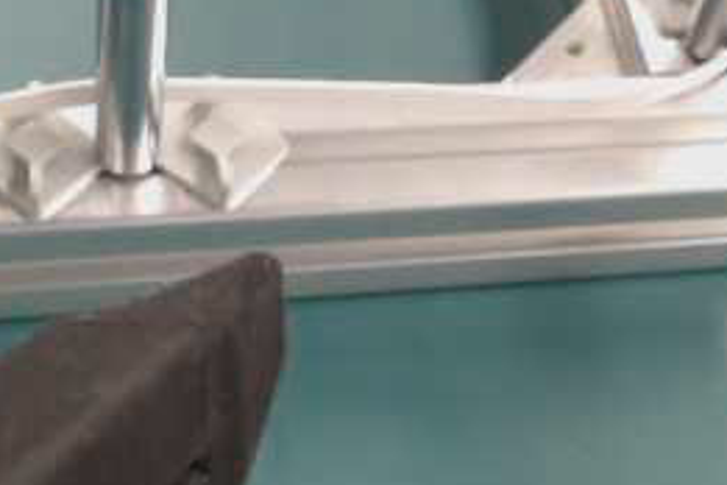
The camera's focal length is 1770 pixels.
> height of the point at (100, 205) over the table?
3.0 cm
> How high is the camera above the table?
30.3 cm
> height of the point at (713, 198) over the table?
2.4 cm
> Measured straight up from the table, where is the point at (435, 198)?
2.9 cm
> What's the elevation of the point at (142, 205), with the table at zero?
3.0 cm
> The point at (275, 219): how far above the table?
2.8 cm
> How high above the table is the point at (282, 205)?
2.9 cm
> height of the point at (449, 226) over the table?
2.1 cm
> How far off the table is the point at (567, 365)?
0.0 cm
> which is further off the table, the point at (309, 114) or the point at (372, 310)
the point at (309, 114)
